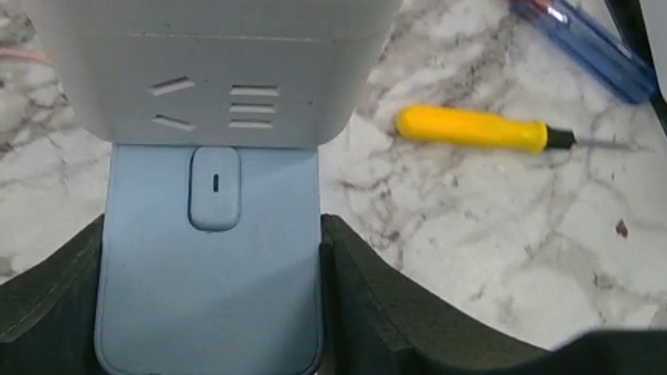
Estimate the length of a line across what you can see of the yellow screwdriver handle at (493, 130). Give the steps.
Actual size: about 8.4 cm
Edge pixels: (396, 120), (547, 137)
Size in the image = sqrt((547 - 396)^2 + (137 - 120)^2) = 152 px
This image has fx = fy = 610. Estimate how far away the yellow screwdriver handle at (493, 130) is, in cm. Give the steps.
Distance from the camera = focal length * actual size / size in the image = 610 * 8.4 / 152 = 33.7 cm
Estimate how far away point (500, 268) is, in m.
0.325
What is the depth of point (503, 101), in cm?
34.8
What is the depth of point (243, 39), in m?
0.090
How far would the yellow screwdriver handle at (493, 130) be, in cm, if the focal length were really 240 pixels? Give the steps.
Distance from the camera = focal length * actual size / size in the image = 240 * 8.4 / 152 = 13.3 cm
